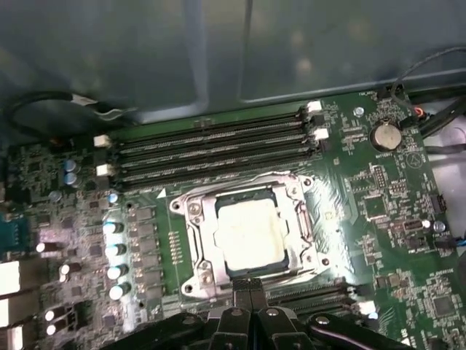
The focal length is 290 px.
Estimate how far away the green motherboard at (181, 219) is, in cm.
20.4
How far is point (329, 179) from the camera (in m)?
0.209
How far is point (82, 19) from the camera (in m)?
0.113
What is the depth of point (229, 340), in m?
0.086
